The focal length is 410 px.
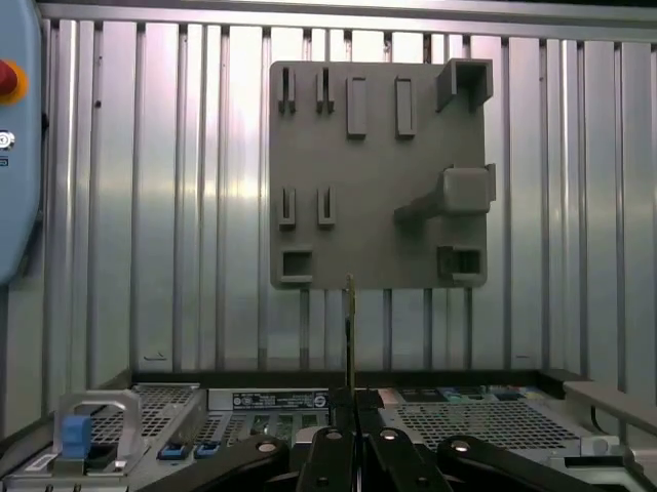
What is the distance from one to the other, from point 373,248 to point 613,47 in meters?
0.325

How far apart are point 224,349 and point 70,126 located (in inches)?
10.05

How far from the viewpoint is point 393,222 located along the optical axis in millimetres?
387

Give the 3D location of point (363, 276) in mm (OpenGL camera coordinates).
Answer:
(35, -23, -386)

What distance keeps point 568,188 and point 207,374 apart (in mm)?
394

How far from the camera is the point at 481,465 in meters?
0.102

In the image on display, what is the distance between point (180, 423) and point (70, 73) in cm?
33.6

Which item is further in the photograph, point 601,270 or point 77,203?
point 601,270

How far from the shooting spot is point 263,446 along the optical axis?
0.349 ft

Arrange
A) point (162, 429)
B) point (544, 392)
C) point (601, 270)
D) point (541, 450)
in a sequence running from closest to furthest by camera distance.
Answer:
point (541, 450) → point (162, 429) → point (544, 392) → point (601, 270)

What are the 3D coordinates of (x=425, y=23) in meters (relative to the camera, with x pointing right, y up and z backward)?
(0.099, 0.229, -0.402)

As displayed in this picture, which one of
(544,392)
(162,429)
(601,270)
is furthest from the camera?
(601,270)

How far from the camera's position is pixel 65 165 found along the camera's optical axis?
37.8 cm

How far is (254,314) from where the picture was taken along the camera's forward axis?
0.384m

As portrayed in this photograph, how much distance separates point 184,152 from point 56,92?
133 millimetres

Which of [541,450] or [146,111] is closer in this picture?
[541,450]

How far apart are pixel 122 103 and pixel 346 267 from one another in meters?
0.263

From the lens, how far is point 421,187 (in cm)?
38.9

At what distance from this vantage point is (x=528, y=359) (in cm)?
39.7

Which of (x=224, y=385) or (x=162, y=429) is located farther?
(x=224, y=385)

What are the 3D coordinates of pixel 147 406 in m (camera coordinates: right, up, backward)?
(-0.140, -0.120, -0.314)

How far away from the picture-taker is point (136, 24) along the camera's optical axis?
0.385 metres

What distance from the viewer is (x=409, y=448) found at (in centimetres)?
10.6
